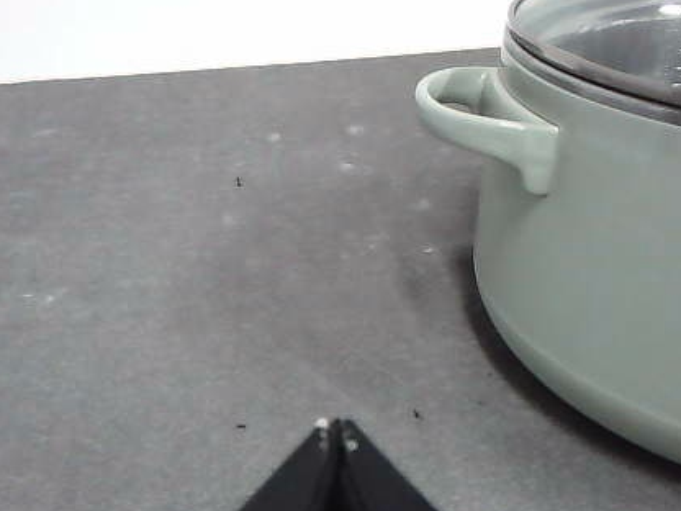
**Distance, the pot @ (668,279) to the spot at (544,330) in cm? Leave out the unit.**
6.0

**depth from camera for the pot @ (668,279)
(Unit: cm) Leave out the unit.**
22.4

**Please estimate how far the spot at (490,107) lies from the spot at (410,180). (Unit: cm) Leave out the unit.**
21.5

**Quick one: depth of the spot at (2,67) in cm? Leave out the unit.**
72.1

**whats closer to the camera the spot at (490,107) or the spot at (410,180)**
spot at (490,107)

**Work out how far the spot at (306,105) is from the camera's viewpoint. (Unit: cm) Leave out the unit.**
63.9

**The spot at (215,118) is how far from the spot at (2,67) in cm? Leave out the unit.**
24.9

**Kindly provide the distance between the spot at (266,330) and the spot at (306,105). (Unit: cm) Leave out the unit.**
32.4

